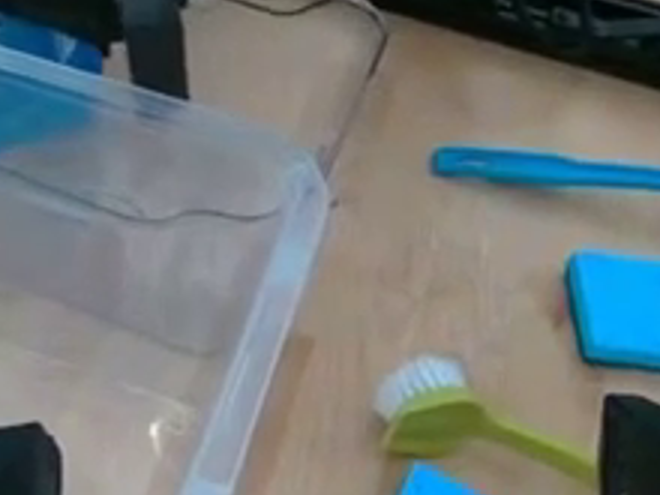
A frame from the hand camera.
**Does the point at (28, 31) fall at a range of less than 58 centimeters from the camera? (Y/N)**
Y

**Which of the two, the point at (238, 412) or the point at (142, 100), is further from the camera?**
the point at (142, 100)

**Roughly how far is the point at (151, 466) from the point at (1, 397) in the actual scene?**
7.4 centimeters

